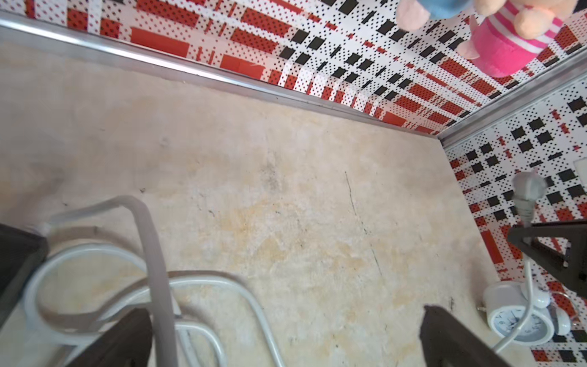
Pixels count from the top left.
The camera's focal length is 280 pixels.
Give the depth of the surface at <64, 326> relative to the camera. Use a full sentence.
In this image, the depth of the surface at <64, 326> is roughly 8 in.
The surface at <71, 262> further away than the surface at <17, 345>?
yes
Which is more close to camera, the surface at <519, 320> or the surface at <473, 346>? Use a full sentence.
Between the surface at <519, 320> and the surface at <473, 346>, the one that comes first in depth is the surface at <473, 346>.
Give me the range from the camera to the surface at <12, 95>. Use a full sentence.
The scene depth at the surface at <12, 95> is 9 in.
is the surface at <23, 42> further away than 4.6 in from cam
yes
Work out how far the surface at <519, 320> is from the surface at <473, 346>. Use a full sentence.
The surface at <519, 320> and the surface at <473, 346> are 20 in apart.
